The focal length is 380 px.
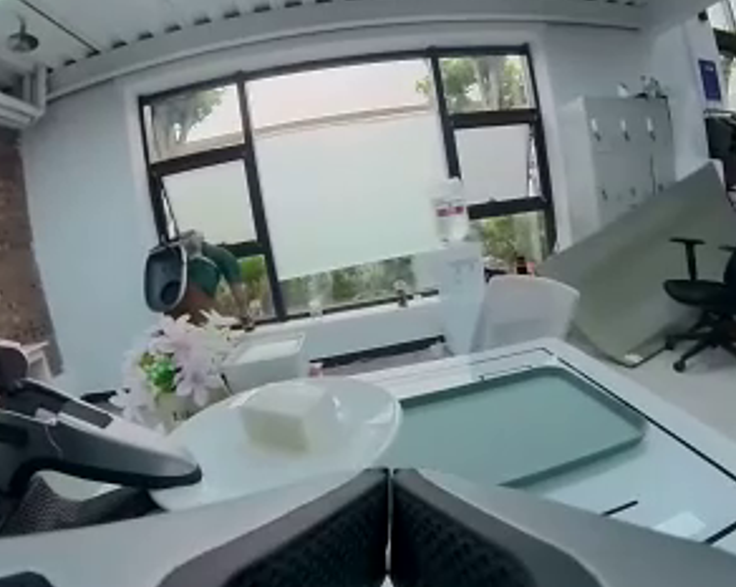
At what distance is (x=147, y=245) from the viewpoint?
2.988 m

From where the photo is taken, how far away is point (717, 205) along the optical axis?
2448 millimetres

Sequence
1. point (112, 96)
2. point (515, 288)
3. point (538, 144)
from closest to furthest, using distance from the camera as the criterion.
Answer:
point (515, 288)
point (112, 96)
point (538, 144)

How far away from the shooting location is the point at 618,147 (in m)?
2.576

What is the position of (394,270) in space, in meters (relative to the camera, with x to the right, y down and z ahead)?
(0.236, -0.206, 3.406)

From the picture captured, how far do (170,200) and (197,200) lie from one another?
26.3cm

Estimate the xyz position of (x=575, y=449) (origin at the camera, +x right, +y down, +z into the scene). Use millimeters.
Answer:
(243, 187, 393)

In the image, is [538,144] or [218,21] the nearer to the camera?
[218,21]

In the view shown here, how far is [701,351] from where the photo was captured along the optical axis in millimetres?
2039

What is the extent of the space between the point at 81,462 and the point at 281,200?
3.273m

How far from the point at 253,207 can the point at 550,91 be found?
2.846 metres

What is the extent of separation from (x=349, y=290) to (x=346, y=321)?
0.407m

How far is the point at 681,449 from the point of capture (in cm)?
33.1

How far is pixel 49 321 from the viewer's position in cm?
296.2

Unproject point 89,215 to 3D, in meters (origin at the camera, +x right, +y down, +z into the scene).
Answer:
(-2.414, -0.665, 2.889)

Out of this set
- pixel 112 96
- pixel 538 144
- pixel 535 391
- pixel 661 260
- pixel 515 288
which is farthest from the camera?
pixel 538 144

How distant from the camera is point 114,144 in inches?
110.87

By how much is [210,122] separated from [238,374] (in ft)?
10.576

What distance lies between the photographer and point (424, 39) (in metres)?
2.915

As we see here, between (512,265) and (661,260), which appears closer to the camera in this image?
(661,260)

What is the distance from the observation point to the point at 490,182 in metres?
3.360

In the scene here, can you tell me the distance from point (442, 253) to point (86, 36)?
325.8cm

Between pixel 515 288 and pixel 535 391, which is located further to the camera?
pixel 515 288
